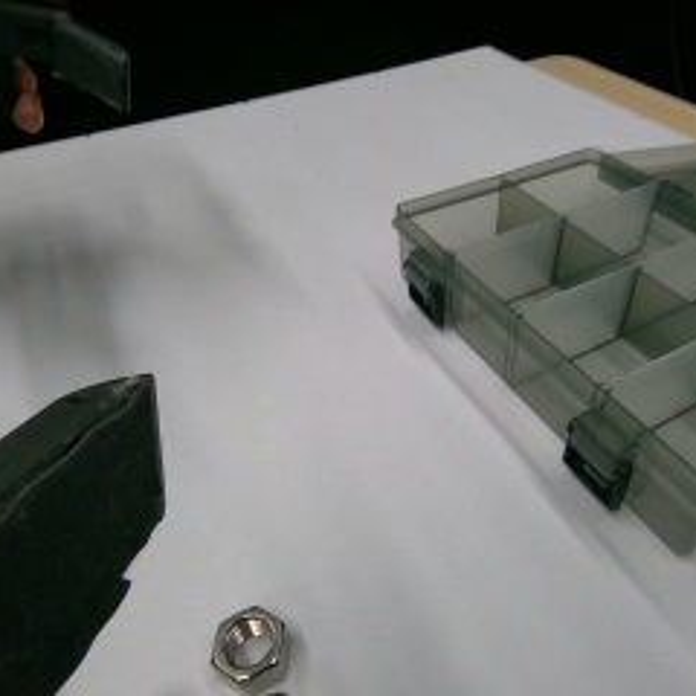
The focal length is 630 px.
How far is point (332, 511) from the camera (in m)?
0.229
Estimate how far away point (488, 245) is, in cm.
28.3
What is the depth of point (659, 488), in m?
0.200
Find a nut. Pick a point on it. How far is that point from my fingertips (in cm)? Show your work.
Where the fingertips would meet: pixel (452, 384), depth ≈ 11.2 cm
Nut: pixel (250, 651), depth ≈ 19.2 cm
Forward = object depth − fingertip depth = 19.2 − 11.2 = 8.0 cm
Right of the fingertips ≈ -5.5 cm
Down from the fingertips ≈ 8.6 cm
Straight-line distance = √(forward² + right² + down²) = √(8.0² + (-5.5)² + 8.6²) = 13.0 cm
